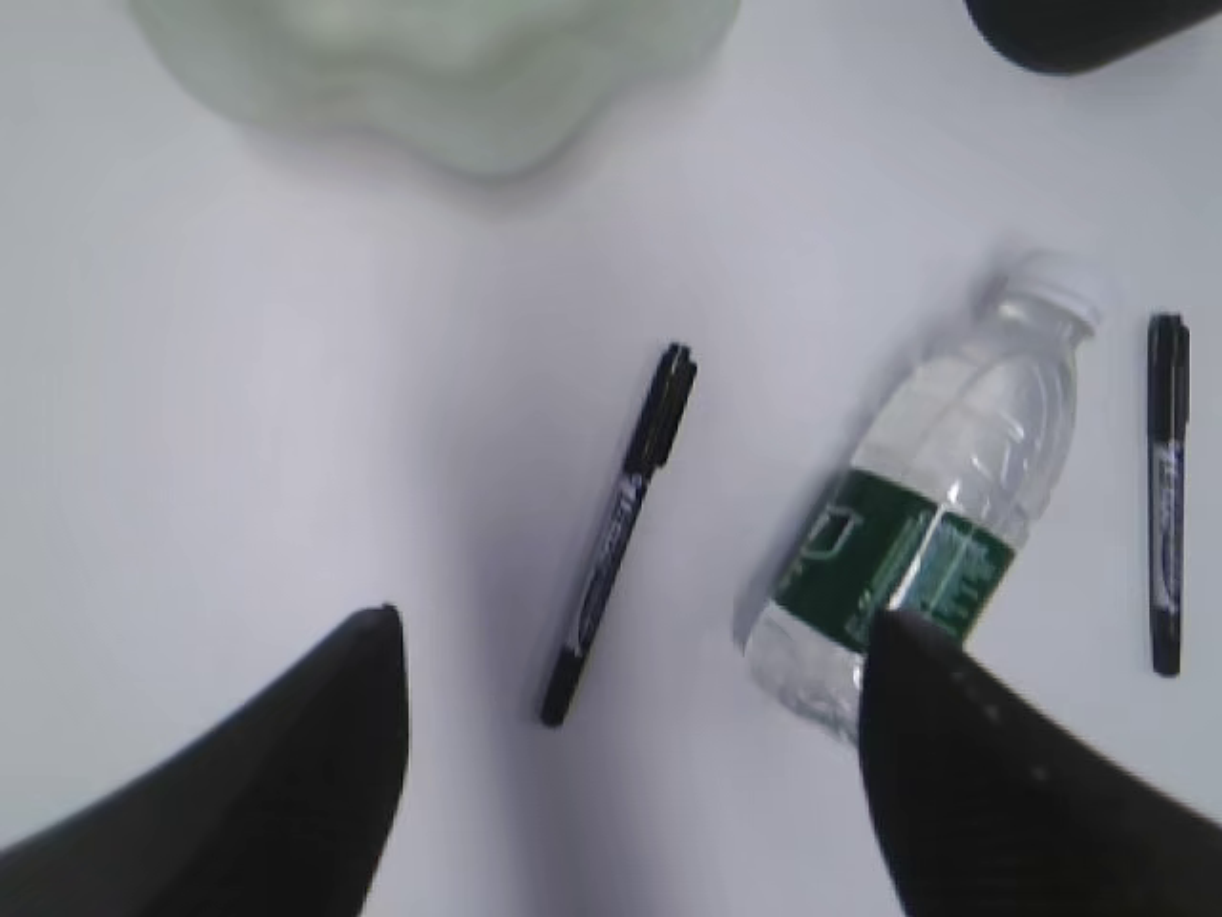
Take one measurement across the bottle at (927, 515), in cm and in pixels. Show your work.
Actual size ≈ 17.0 cm
Endpoints: (800, 715), (1085, 267)
Size in the image = √((1085 − 800)² + (715 − 267)²) = 531 px
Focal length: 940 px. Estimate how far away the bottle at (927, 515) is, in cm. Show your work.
Distance from the camera = focal length × actual size / size in the image = 940 × 17.0 / 531 = 30.1 cm
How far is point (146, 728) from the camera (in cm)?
30.9
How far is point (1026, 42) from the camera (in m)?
0.326
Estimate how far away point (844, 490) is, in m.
0.308
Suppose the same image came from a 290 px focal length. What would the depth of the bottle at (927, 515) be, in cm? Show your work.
Distance from the camera = focal length × actual size / size in the image = 290 × 17.0 / 531 = 9.3 cm
